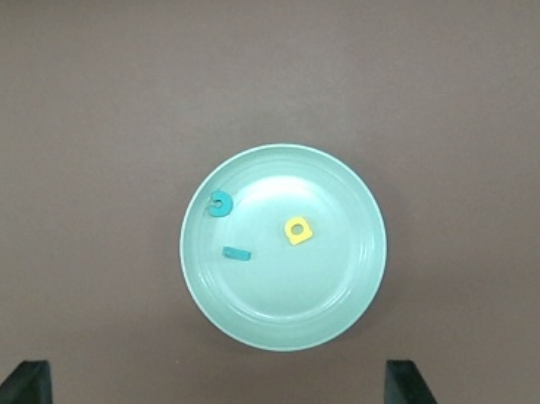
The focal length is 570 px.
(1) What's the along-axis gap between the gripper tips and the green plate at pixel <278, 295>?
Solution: 386 mm
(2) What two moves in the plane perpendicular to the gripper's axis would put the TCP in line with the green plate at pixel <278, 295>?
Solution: right: 32 mm, then down: 106 mm
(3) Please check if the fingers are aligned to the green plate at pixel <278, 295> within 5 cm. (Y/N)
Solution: N
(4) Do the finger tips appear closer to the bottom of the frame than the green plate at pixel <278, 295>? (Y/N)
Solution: Y
